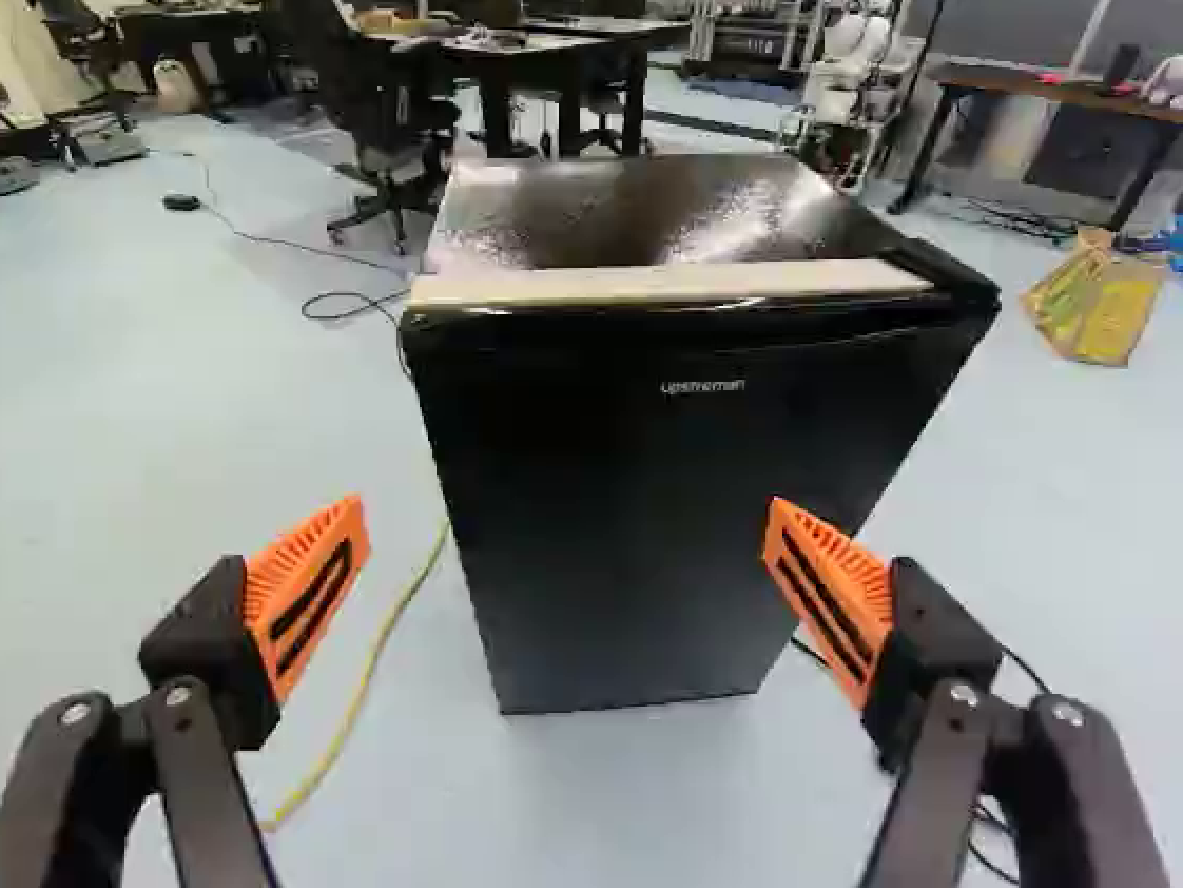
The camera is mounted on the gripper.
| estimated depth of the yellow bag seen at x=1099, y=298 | 66.0in |
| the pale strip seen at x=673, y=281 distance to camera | 16.3in |
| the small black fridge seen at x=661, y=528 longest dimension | 34.1in |
